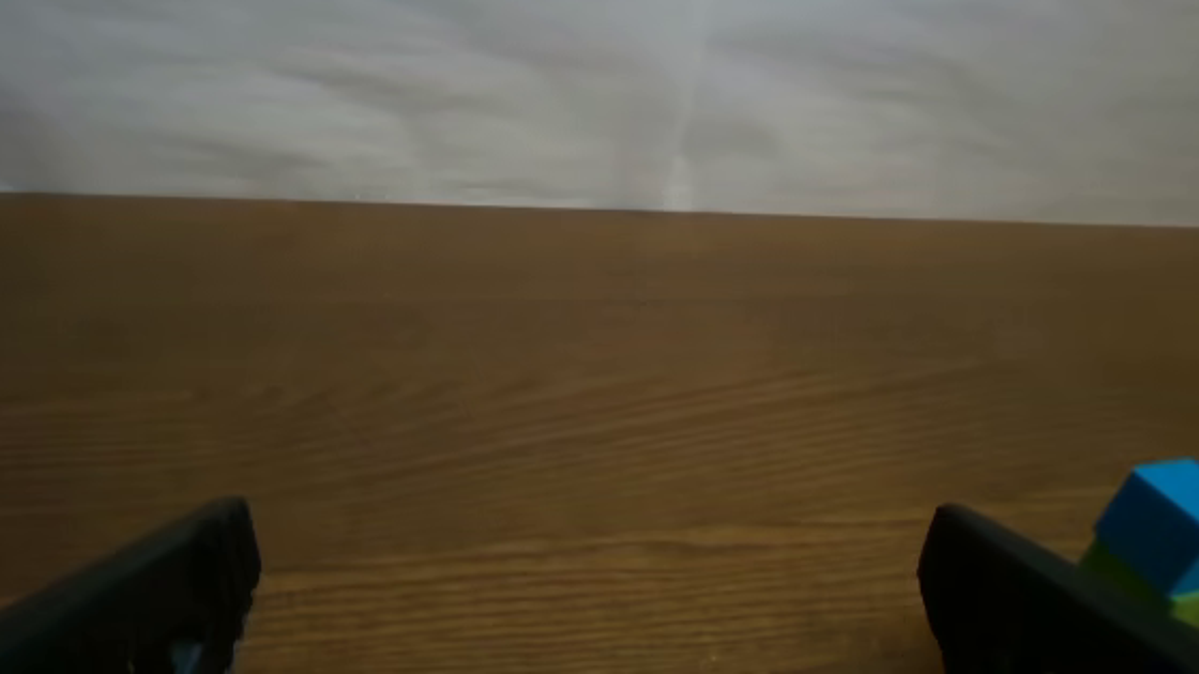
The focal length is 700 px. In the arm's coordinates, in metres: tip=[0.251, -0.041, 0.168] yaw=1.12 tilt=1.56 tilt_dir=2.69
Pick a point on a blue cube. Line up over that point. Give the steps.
Blue cube: at (1182, 527)
Going straight down, the gripper lands: below the image
Error right in the image ≈ 0.175 m
Error up in the image ≈ 0.084 m
Image right, in the arm's axes = (cos(yaw), sin(yaw)) = (cos(1.12), sin(1.12)) = (0.436, 0.900)
Image up, in the arm's axes = (-sin(yaw), cos(yaw)) = (-0.900, 0.436)
Move = error right * image right + error up * image up = 0.175 * (0.436, 0.900) + 0.084 * (-0.900, 0.436) = (0.001, 0.194) m
Target = tip + move = (0.251, -0.041) + (0.001, 0.194) = (0.252, 0.153) m
Distance to move = sqrt(0.001^2 + 0.194^2) = 0.194 m
Lined up before the move (within 0.02 m)? 0.194 >= 0.02, so no
